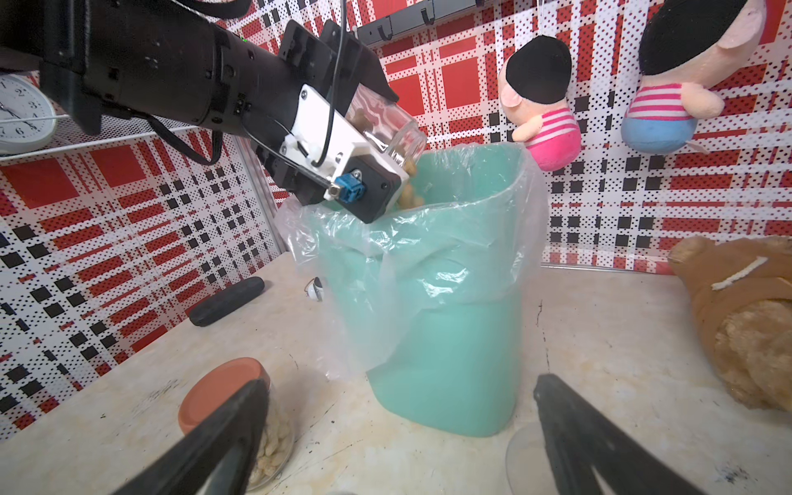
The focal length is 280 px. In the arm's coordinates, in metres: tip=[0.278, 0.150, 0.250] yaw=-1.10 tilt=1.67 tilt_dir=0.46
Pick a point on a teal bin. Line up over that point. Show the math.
Teal bin: pixel (450, 364)
Going straight down, the gripper lands: below the image
Offset right in the image ~ 0.024 m
Offset up in the image ~ 0.129 m
Image right, in the arm's axes = (cos(yaw), sin(yaw)) = (cos(-1.10), sin(-1.10)) = (0.454, -0.891)
Image up, in the arm's axes = (-sin(yaw), cos(yaw)) = (0.891, 0.454)
Move = offset right * image right + offset up * image up = 0.024 * (0.454, -0.891) + 0.129 * (0.891, 0.454) = (0.126, 0.037) m
Target = tip + move = (0.278, 0.150) + (0.126, 0.037) = (0.404, 0.187) m
Length of the move = sqrt(0.126**2 + 0.037**2) = 0.131 m
Lined up before the move (within 0.02 m)? 0.131 >= 0.02, so no
